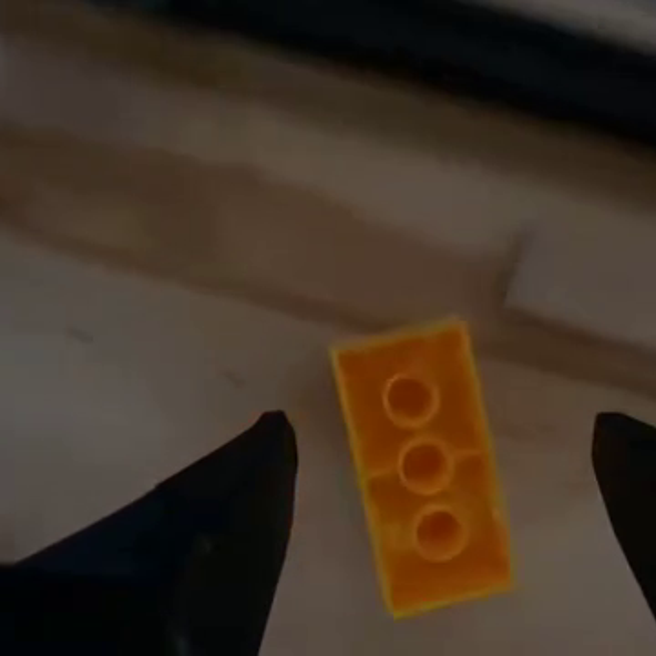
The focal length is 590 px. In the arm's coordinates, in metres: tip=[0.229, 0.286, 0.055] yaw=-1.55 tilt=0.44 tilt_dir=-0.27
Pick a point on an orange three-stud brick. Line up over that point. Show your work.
Orange three-stud brick: pixel (421, 463)
Where the gripper would land: (423, 423)
Error right in the image ≈ 0.000 m
Error up in the image ≈ -0.010 m
Image right, in the arm's axes = (cos(yaw), sin(yaw)) = (cos(-1.55), sin(-1.55)) = (0.021, -1.000)
Image up, in the arm's axes = (-sin(yaw), cos(yaw)) = (1.000, 0.021)
Move = error right * image right + error up * image up = 0.000 * (0.021, -1.000) + (-0.010) * (1.000, 0.021) = (-0.010, 0.000) m
Goal = tip + move = (0.229, 0.286) + (-0.010, 0.000) = (0.219, 0.286) m
Length of the move = sqrt((-0.010)^2 + 0.000^2) = 0.010 m
Lined up before moving (within 0.02 m)? 0.010 < 0.02, so yes
